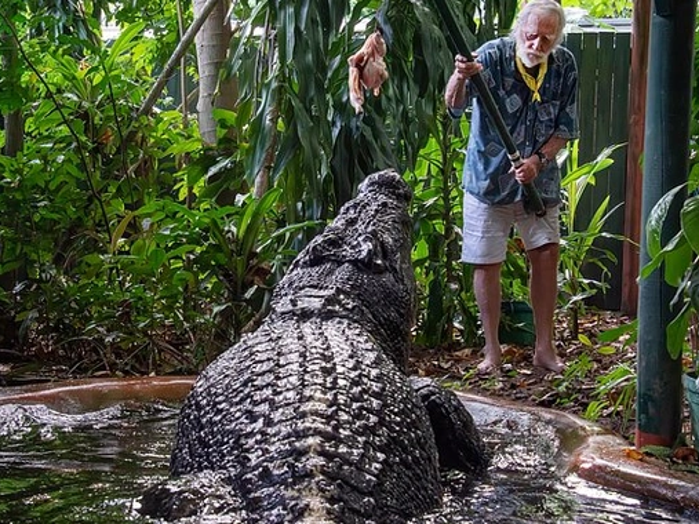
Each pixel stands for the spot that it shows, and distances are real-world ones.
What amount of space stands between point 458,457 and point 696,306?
0.91 metres

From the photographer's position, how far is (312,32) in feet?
15.1

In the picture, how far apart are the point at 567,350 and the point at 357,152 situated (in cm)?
163

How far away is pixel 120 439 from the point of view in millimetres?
3487

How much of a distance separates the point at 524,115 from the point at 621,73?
3.54 m

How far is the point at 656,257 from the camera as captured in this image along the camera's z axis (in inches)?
104

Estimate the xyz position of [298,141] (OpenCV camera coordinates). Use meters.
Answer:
(-0.25, -0.59, 4.90)

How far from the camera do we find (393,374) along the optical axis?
2699 millimetres

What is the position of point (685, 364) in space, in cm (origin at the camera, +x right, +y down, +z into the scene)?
(133, 41, 391)

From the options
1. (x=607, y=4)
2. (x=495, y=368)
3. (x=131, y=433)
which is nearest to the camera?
(x=131, y=433)

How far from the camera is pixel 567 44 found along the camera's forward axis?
8.04m

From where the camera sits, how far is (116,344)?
5.06 metres

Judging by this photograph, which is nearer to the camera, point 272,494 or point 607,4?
point 272,494

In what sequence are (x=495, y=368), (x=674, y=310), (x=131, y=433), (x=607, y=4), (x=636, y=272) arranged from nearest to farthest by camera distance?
(x=674, y=310)
(x=131, y=433)
(x=495, y=368)
(x=636, y=272)
(x=607, y=4)

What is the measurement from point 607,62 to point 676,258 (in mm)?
5717

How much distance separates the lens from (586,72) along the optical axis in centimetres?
806

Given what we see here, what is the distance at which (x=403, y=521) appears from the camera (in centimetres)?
207

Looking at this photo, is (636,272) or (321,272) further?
(636,272)

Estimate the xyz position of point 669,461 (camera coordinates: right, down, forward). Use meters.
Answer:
(0.92, 0.57, 2.84)

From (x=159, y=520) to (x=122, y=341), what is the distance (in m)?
2.95

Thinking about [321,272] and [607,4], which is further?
[607,4]

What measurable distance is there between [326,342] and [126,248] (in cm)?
324

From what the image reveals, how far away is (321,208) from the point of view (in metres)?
5.09
